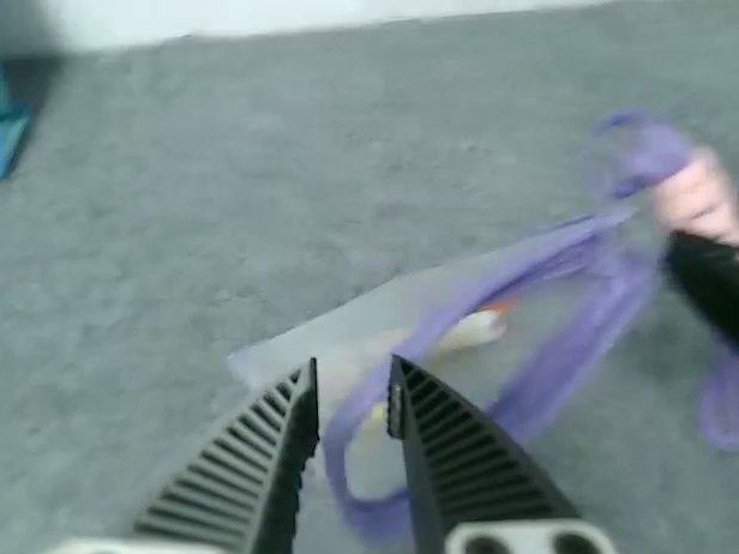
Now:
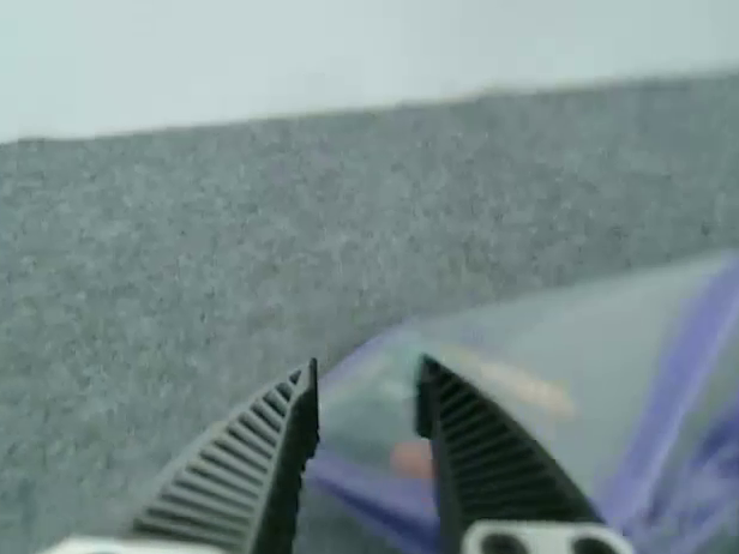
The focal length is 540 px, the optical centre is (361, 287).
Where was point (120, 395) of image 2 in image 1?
[274, 259]
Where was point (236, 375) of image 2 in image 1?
[368, 255]
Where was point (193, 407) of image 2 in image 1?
[332, 276]
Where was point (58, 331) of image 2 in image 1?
[226, 203]
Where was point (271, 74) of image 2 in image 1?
out of view
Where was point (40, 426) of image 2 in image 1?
[214, 275]
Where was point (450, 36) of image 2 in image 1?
out of view
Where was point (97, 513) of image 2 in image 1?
[257, 345]
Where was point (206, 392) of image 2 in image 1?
[343, 266]
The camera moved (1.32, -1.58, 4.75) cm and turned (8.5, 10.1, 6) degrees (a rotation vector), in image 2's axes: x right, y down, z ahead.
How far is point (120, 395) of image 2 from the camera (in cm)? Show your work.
Same point in image 1: (274, 259)
Lens distortion: small
With the camera's turn undone = (274, 259) rotated by (-8.5, -10.1, -6) degrees = (173, 355)
Shift in x = 173 - 120 = 53 px
Pixels from centre = 173 - 361 = -188 px
Depth = (focal length * move right - pixels from centre * move ahead) / shift = (540 * 1.32 - (-188) * 4.75) / 53 = (712.8 - (-893)) / 53 = 1605.8 / 53 = 30.3 cm
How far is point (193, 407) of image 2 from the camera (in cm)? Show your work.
Same point in image 1: (332, 276)
Lens distortion: small
With the camera's turn undone = (332, 276) rotated by (-8.5, -10.1, -6) degrees = (237, 366)
Shift in x = 237 - 193 = 44 px
Pixels from centre = 237 - 361 = -124 px
Depth = (focal length * move right - pixels from centre * move ahead) / shift = (540 * 1.32 - (-124) * 4.75) / 44 = (712.8 - (-589)) / 44 = 1301.8 / 44 = 29.6 cm
